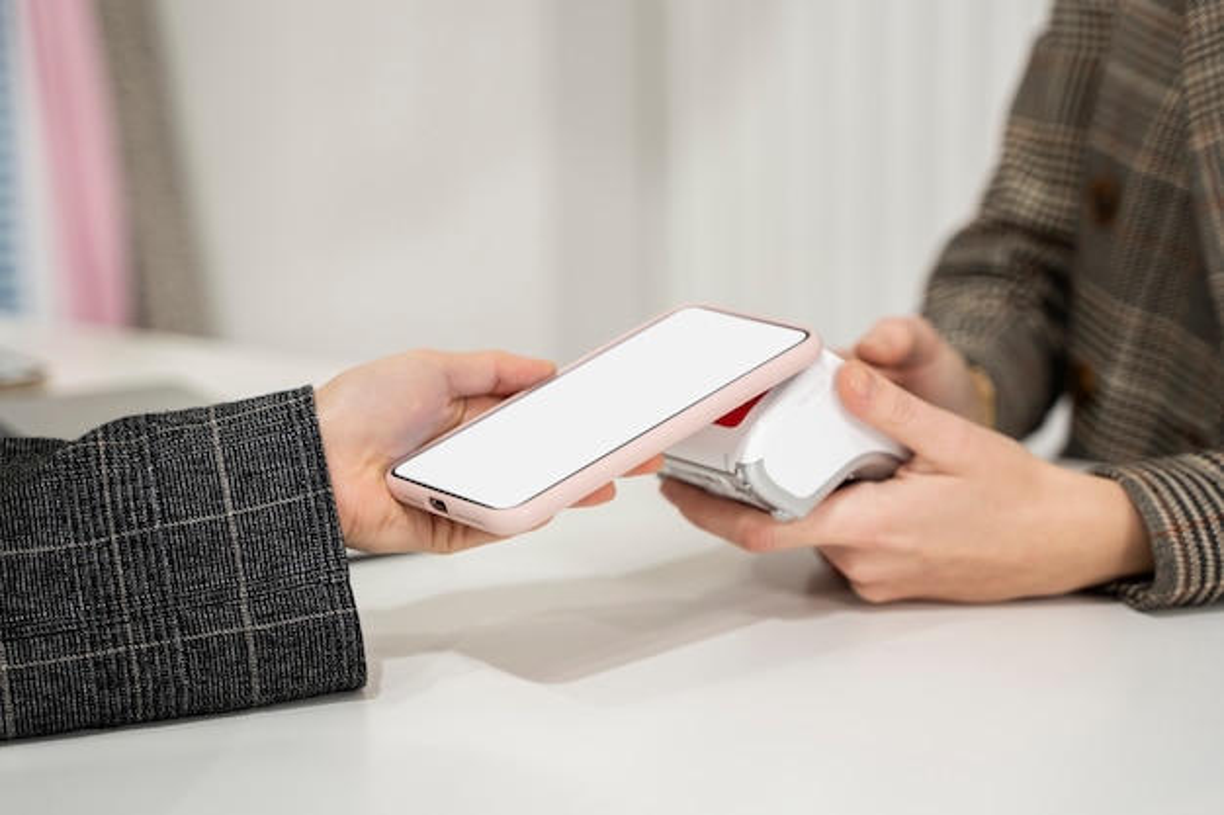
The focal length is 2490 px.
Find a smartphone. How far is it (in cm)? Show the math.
Location: (599, 419)
Endpoints: (411, 505), (806, 329)
Apparent span = sqrt((806 - 411)^2 + (505 - 329)^2) = 432 px
Physical span ≈ 14.8 cm
Depth = focal length * physical span / apparent span = 2490 * 14.8 / 432 = 85.3 cm
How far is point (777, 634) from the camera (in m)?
0.885
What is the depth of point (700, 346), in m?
0.877
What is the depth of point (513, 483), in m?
0.823
